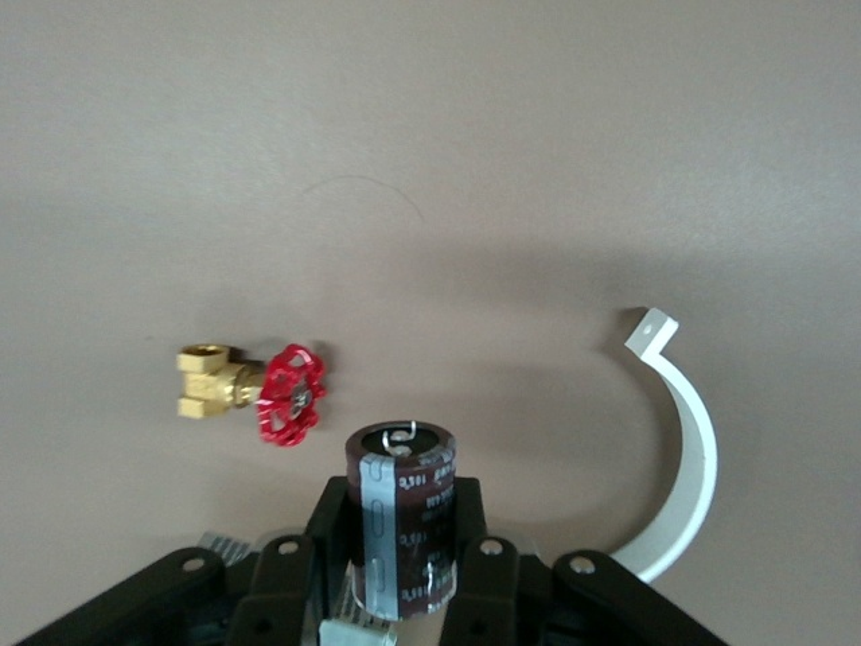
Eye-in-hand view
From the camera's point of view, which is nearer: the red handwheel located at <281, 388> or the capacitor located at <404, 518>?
the capacitor
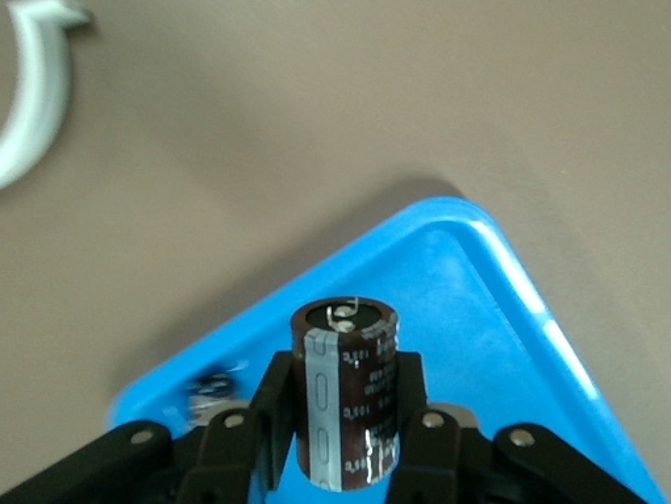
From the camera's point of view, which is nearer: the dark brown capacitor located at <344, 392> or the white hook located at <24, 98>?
the dark brown capacitor
